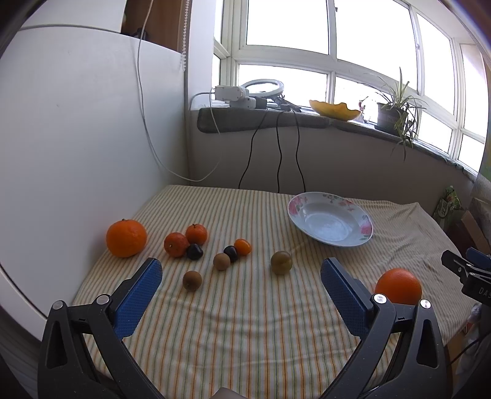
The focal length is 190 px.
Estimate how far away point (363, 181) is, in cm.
57.8
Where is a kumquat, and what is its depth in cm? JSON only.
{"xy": [242, 246], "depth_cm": 28.7}
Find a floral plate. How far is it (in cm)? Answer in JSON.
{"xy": [330, 221], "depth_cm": 35.8}
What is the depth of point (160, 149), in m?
0.45
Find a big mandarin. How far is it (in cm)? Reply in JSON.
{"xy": [126, 238], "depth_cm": 24.7}
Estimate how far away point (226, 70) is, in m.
1.02
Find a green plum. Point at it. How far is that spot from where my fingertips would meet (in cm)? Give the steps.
Where the fingertips would meet: at (241, 253), depth ~ 13.1 cm
Green plum: at (281, 262), depth ~ 24.6 cm
Ahead = object depth - fingertip depth = 24.6 - 13.1 = 11.5 cm
Right of the fingertips ~ 5.4 cm
Down from the fingertips ~ 4.5 cm
Straight-line distance = sqrt(ahead**2 + right**2 + down**2) = sqrt(11.5**2 + 5.4**2 + 4.5**2) = 13.5 cm
